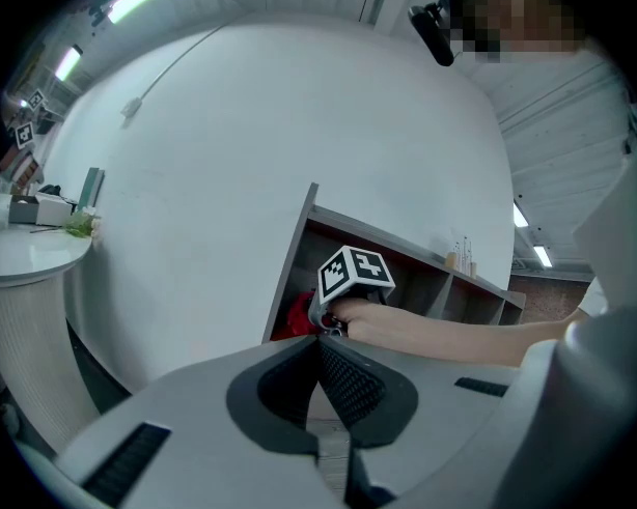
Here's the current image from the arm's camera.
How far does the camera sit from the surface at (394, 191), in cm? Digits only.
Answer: 39.1
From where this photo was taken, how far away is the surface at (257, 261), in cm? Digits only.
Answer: 35.6
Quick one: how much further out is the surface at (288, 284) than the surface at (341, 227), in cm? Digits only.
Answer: 11.9
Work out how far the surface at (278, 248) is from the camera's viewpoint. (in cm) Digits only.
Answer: 35.9
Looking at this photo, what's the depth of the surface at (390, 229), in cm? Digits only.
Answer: 38.6
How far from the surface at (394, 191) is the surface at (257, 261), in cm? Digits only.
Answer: 40.5
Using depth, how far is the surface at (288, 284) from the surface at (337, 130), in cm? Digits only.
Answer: 44.7
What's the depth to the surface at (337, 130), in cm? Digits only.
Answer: 38.0
